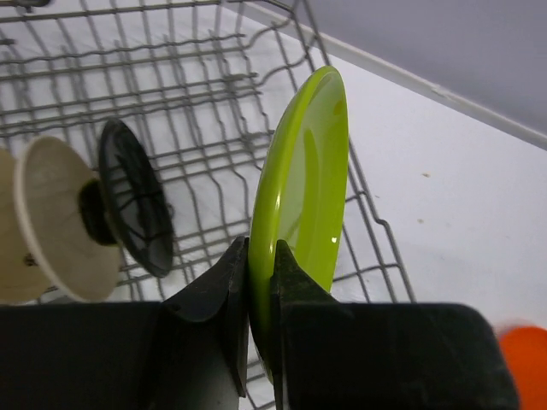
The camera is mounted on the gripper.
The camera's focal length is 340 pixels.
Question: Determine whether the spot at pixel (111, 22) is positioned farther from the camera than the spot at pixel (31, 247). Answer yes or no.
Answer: Yes

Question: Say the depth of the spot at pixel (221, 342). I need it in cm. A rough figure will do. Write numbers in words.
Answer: Seven centimetres

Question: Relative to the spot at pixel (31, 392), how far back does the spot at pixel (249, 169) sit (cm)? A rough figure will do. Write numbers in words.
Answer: Thirty-nine centimetres

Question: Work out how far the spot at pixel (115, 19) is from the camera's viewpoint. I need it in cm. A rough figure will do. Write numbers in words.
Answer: Forty-two centimetres

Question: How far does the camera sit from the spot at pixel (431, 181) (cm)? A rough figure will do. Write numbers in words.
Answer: Forty-eight centimetres

